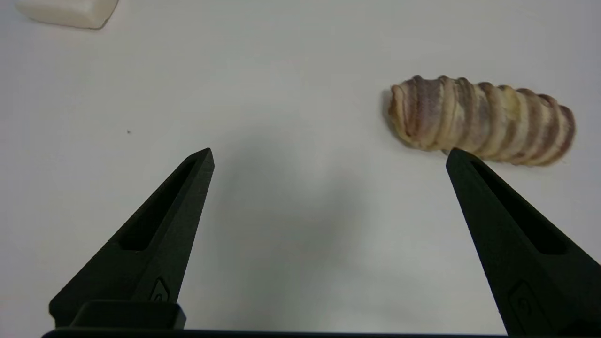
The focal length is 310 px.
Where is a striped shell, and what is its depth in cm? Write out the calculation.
Position in the image: (508, 125)
Endpoints: (390, 105), (575, 134)
Apparent size = sqrt((575 - 390)**2 + (134 - 105)**2) = 187 px
Physical size ~ 14.7 cm
Depth = focal length * physical size / apparent size = 310 * 14.7 / 187 = 24.4 cm
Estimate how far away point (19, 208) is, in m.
0.253
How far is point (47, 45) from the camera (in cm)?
30.7
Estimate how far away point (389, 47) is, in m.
0.315
